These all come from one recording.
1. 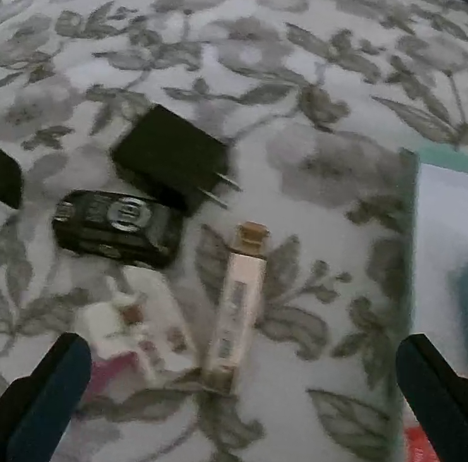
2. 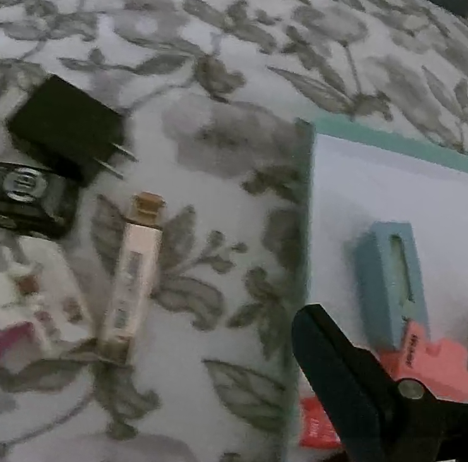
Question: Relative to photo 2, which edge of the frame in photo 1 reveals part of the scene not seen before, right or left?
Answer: left

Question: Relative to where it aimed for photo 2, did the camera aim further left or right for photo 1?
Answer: left

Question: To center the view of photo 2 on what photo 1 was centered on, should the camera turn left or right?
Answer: left

